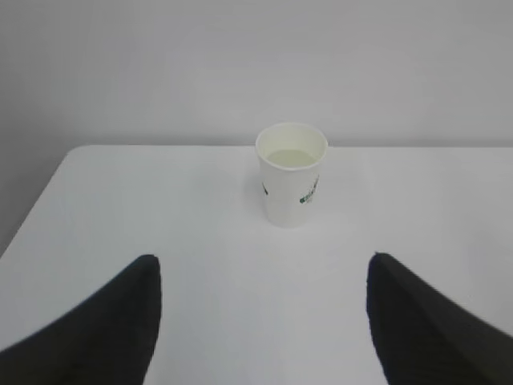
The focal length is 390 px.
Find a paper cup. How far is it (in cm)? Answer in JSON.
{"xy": [292, 173], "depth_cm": 41.6}
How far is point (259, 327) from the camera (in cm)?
40.9
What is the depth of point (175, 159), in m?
0.62
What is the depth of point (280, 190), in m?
0.44
